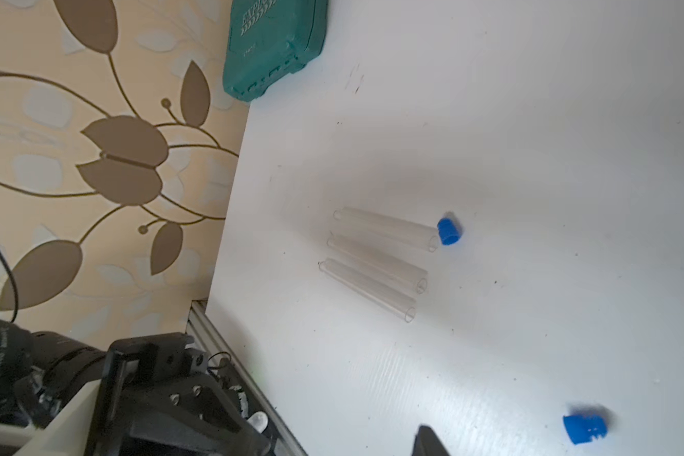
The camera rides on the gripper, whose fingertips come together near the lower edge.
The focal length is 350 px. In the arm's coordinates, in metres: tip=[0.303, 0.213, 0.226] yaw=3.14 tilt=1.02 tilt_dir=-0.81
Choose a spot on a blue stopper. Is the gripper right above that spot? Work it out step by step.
Blue stopper: pixel (584, 425)
Spot straight below the gripper: (564, 379)
Gap right in the picture ≈ 0.010 m
Gap up in the picture ≈ -0.024 m
Picture right, in the arm's axes = (cos(yaw), sin(yaw)) = (cos(3.14), sin(3.14)) = (-1.000, 0.002)
Picture up, in the arm's axes = (-sin(yaw), cos(yaw)) = (-0.002, -1.000)
Move = gap right * picture right + gap up * picture up = 0.010 * (-1.000, 0.002) + (-0.024) * (-0.002, -1.000) = (-0.010, 0.024) m
New position = tip + move = (0.303, 0.213) + (-0.010, 0.024) = (0.293, 0.237) m
Distance to move = sqrt((-0.010)^2 + 0.024^2) = 0.026 m
Lined up (within 0.02 m)? 0.026 >= 0.02, so no
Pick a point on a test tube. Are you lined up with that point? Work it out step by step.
Test tube: pixel (399, 303)
Spot straight below the gripper: (564, 379)
Gap right in the picture ≈ -0.137 m
Gap up in the picture ≈ 0.055 m
Picture right, in the arm's axes = (cos(yaw), sin(yaw)) = (cos(3.14), sin(3.14)) = (-1.000, 0.002)
Picture up, in the arm's axes = (-sin(yaw), cos(yaw)) = (-0.002, -1.000)
Move = gap right * picture right + gap up * picture up = -0.137 * (-1.000, 0.002) + 0.055 * (-0.002, -1.000) = (0.137, -0.055) m
New position = tip + move = (0.303, 0.213) + (0.137, -0.055) = (0.440, 0.158) m
Distance to move = sqrt(0.137^2 + (-0.055)^2) = 0.148 m
Lined up (within 0.02 m)? 0.148 >= 0.02, so no
